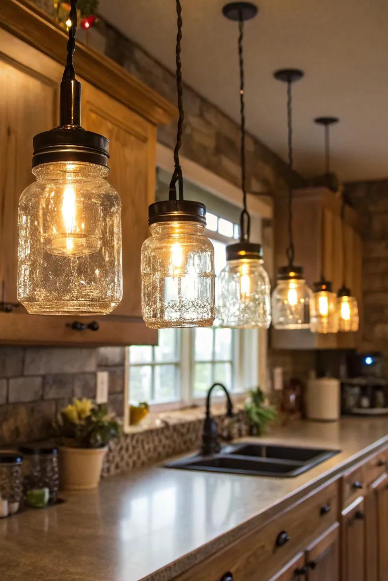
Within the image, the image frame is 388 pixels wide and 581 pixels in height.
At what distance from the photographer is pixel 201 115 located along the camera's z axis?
3.66 meters

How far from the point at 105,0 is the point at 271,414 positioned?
2373mm

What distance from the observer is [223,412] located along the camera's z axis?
12.4ft

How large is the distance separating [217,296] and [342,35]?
1.66m

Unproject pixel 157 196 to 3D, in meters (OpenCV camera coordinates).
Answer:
(-0.17, -0.44, 3.21)

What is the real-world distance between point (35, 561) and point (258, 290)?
86 cm

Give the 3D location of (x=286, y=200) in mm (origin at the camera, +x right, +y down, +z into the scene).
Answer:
(621, -604, 4591)

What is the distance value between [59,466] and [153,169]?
1094 millimetres

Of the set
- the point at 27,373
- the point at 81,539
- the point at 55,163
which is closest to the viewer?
the point at 55,163

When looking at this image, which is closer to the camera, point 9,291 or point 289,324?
point 9,291

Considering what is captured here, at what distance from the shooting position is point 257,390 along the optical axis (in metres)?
3.99

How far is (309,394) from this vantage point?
15.9 ft

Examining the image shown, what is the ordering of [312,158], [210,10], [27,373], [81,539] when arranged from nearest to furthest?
[81,539]
[27,373]
[210,10]
[312,158]

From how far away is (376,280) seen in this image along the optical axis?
5543 millimetres

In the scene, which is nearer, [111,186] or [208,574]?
[111,186]

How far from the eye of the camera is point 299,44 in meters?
3.03

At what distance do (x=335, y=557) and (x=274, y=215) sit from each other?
2.38m

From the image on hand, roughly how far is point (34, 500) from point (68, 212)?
53.1 inches

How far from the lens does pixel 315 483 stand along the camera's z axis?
2605 mm

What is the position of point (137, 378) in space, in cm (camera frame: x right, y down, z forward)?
(-27, 42, 328)

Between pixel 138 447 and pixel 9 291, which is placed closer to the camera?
pixel 9 291

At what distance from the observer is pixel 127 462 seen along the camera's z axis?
2.82 m

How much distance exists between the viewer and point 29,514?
194 cm
